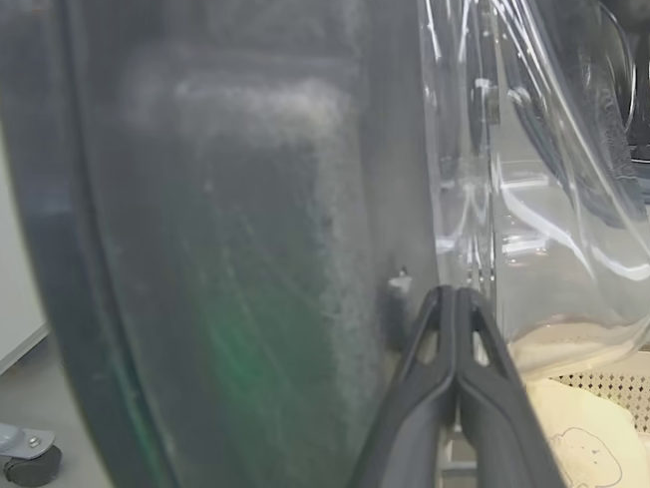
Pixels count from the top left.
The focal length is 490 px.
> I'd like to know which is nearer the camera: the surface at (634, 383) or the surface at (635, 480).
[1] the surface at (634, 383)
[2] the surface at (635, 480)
[2] the surface at (635, 480)
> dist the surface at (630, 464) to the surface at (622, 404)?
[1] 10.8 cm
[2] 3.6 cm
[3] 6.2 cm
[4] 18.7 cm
[1] 10.8 cm
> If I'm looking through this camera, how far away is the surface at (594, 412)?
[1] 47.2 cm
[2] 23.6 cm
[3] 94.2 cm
[1] 47.2 cm
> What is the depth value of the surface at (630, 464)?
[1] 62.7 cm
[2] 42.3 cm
[2] 42.3 cm
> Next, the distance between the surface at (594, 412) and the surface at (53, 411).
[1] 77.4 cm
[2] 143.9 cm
[1] 77.4 cm
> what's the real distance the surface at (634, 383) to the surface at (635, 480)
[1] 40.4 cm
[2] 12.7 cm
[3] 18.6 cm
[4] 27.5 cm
[2] 12.7 cm
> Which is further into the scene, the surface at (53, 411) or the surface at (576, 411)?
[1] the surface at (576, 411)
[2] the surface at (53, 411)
[2] the surface at (53, 411)
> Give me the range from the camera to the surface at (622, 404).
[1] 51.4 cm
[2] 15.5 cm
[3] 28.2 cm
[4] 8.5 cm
[1] 51.4 cm
